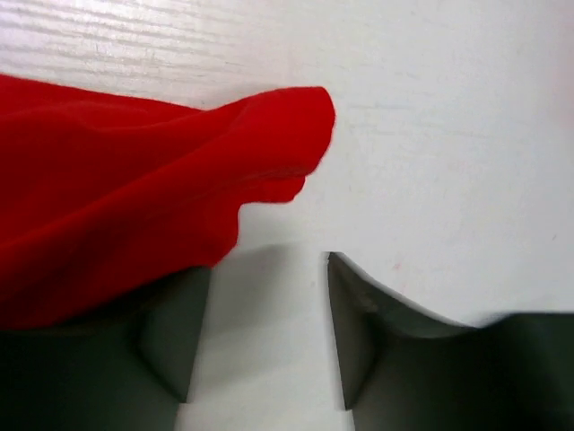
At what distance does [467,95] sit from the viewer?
0.710ft

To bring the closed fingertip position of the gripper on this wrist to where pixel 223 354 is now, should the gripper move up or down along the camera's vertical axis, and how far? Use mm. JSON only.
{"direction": "down", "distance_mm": 52}

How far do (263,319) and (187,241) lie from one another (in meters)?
0.078

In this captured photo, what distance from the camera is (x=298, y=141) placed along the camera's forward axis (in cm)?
13.2

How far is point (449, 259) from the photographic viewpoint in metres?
0.251

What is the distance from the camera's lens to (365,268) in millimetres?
212

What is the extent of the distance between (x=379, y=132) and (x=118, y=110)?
0.130 meters

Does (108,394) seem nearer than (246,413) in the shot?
Yes

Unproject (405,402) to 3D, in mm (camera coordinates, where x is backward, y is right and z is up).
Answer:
(-62, 22, -33)

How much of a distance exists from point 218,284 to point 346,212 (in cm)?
7.9

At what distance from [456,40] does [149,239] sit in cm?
20.0

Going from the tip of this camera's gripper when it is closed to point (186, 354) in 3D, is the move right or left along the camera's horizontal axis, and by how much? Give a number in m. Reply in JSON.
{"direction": "left", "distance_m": 0.025}

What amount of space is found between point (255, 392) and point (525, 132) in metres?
0.260

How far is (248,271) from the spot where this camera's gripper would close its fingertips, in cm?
2.7

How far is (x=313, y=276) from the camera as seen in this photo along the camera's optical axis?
194 millimetres

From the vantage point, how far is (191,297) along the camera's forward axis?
12.0 cm

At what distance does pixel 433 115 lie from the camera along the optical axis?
206 millimetres

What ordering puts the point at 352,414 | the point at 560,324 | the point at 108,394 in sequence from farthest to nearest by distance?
the point at 352,414 > the point at 108,394 > the point at 560,324

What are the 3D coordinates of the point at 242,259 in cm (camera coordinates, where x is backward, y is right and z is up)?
(-16.9, -1.8, -2.0)

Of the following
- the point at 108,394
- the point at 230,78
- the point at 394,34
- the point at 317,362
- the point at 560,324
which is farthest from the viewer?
the point at 317,362

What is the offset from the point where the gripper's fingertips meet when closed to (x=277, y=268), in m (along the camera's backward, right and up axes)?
(-0.031, 0.004, -0.008)

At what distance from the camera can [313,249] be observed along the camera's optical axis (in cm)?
18.9

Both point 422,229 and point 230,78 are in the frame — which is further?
point 422,229

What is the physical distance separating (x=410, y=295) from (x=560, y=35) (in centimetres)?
21.2

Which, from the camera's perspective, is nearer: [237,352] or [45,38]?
[45,38]

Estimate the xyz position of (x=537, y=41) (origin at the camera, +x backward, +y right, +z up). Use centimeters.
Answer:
(-23.7, 17.5, 12.0)

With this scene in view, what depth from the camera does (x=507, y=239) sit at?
0.284 metres
